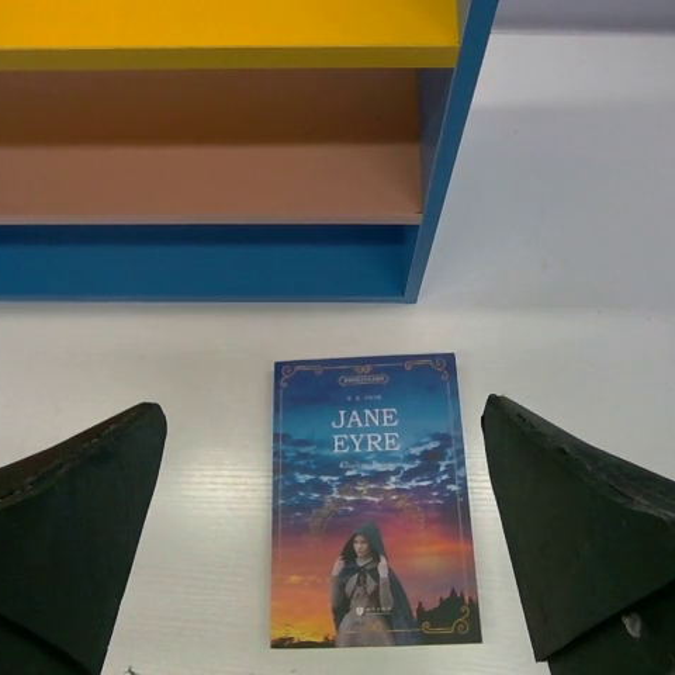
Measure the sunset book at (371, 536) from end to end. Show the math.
Physical size: about 20.4 cm
Endpoints: (364, 358), (376, 646)
Size in the image = sqrt((376 - 364)^2 + (646 - 358)^2) = 288 px
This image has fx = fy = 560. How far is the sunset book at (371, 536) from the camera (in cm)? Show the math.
Distance = focal length * physical size / size in the image = 560 * 20.4 / 288 = 39.7 cm
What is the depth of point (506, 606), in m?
0.401
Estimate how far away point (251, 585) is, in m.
0.407
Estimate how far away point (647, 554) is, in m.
0.070
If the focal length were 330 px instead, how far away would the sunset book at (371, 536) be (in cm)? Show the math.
Distance = focal length * physical size / size in the image = 330 * 20.4 / 288 = 23.4 cm
